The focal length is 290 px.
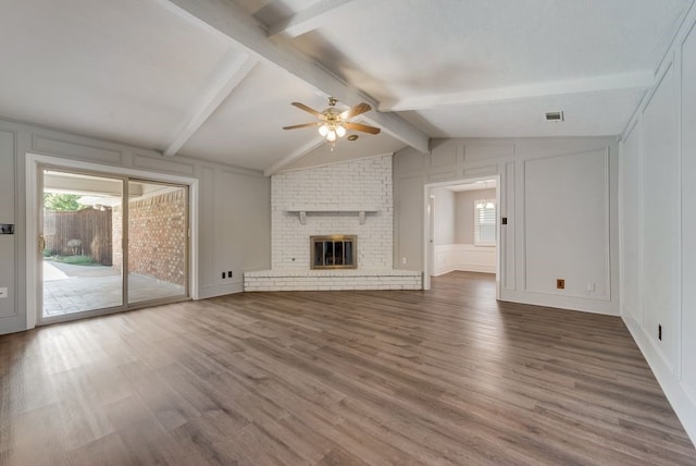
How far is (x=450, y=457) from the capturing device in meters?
1.45

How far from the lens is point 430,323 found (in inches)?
139

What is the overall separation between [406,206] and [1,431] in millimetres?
5509

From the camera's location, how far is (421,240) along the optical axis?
221 inches

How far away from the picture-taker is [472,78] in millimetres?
2996

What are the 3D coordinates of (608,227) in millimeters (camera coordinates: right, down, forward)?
(3511, -81, 3867)

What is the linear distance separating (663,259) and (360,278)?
4118mm

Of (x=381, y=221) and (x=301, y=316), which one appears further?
(x=381, y=221)

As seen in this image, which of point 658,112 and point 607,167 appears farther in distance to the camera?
point 607,167

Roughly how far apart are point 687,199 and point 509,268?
309cm

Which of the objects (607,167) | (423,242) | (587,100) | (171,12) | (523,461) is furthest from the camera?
(423,242)

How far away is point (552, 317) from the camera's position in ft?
12.4

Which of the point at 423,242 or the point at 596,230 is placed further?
the point at 423,242

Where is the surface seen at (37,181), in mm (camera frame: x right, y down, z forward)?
(-3801, -632, 3512)

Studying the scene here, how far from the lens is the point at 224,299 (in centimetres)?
483

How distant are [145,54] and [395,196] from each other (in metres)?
4.50

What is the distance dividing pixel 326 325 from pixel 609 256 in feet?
12.8

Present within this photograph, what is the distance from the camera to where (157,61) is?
262 centimetres

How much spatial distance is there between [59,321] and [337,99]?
4412 millimetres

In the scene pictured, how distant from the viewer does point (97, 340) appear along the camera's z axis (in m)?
3.03

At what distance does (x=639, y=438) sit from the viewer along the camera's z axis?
1.58 metres

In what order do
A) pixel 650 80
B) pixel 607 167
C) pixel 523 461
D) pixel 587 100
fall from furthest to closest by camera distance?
1. pixel 607 167
2. pixel 587 100
3. pixel 650 80
4. pixel 523 461

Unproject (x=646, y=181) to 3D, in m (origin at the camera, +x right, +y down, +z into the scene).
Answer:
(2.67, -0.46, 2.57)
